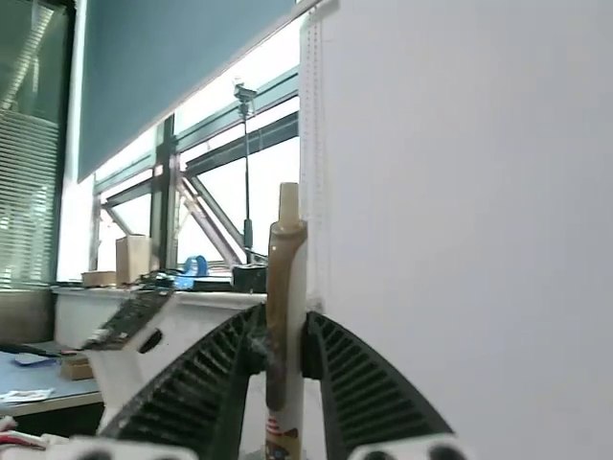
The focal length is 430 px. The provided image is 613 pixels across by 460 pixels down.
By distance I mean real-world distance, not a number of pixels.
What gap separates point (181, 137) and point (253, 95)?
0.488m

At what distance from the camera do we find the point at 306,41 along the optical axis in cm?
80.8

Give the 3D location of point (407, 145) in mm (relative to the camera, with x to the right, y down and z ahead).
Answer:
(131, -122, 617)

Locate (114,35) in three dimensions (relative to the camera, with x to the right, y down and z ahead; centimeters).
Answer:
(-74.0, -71.6, 159.4)

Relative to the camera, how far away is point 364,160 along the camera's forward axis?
676 millimetres

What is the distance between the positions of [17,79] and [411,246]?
2.164 m

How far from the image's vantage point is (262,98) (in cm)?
112.6

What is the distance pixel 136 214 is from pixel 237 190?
704 mm

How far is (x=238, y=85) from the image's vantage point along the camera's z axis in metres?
1.148

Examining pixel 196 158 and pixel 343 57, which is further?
pixel 196 158

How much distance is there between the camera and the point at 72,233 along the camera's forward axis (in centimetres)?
202.6

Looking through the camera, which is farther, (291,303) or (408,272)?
(408,272)

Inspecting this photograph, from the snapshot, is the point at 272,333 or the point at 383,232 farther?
the point at 383,232

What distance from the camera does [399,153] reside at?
2.055 feet

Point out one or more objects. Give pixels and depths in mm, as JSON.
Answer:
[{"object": "pen", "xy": [285, 278], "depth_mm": 116}]

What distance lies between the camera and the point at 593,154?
443 millimetres

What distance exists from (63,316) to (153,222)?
69.9 centimetres

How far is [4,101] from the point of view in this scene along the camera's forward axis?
1.939m
